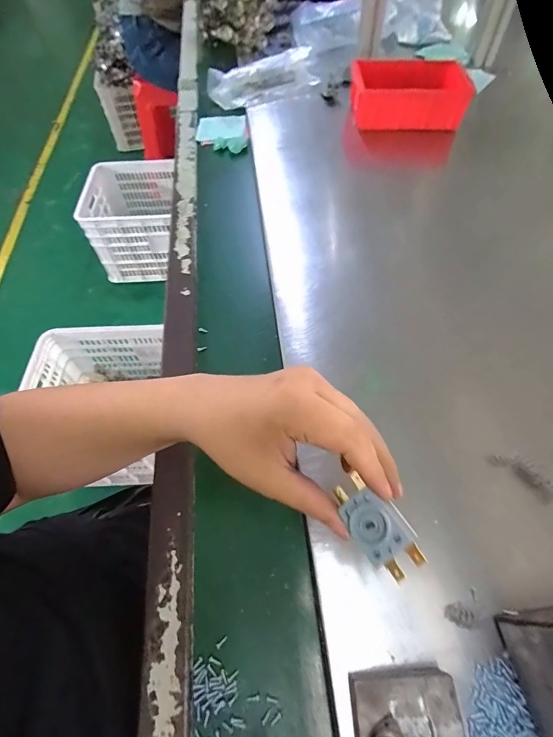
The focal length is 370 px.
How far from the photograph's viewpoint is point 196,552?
1.060ft

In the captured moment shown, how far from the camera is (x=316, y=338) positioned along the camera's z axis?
128.2 cm

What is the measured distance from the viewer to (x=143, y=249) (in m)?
1.486

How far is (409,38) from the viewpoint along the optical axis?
0.908 metres

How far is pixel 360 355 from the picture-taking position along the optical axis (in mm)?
1249

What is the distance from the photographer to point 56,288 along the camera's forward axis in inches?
64.87

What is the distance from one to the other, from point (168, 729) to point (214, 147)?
785mm

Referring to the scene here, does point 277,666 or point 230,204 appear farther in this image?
point 230,204

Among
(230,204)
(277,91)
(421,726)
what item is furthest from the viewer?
(277,91)

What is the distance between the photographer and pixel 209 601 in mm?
305

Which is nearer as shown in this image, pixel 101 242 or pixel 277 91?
pixel 277 91

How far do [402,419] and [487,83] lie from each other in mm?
863

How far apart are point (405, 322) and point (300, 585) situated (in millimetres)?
980

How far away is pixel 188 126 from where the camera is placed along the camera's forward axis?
29.02 inches

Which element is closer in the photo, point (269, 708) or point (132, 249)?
point (269, 708)

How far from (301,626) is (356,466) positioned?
178mm

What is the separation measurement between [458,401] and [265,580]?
3.087 ft

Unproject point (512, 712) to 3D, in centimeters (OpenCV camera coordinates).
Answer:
(15.8, 23.0, 24.5)

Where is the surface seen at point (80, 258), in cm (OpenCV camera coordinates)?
(-89.9, -50.5, 168.1)

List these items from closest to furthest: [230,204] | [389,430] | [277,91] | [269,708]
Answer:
[269,708], [230,204], [277,91], [389,430]

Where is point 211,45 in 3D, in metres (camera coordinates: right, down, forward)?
(-0.173, -0.858, 0.975)

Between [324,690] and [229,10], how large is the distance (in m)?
1.264

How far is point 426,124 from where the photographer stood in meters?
0.662
